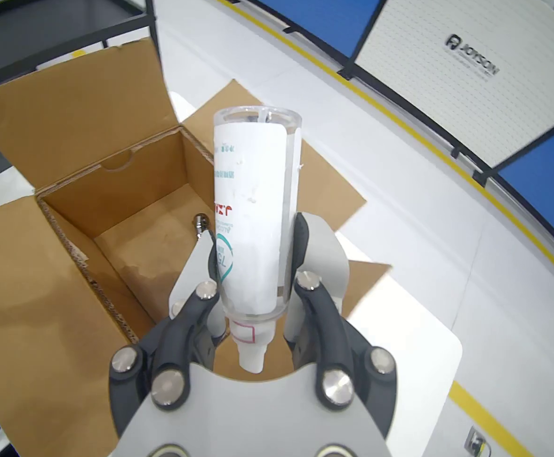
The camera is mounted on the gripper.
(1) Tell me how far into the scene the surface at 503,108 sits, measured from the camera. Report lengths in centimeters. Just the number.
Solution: 154.7
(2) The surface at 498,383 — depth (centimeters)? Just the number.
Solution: 120.8
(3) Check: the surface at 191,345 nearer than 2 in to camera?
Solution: No.
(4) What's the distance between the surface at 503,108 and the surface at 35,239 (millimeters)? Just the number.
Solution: 2494
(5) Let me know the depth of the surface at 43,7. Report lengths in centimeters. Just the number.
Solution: 48.5
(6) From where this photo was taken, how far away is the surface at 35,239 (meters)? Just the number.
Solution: 0.237
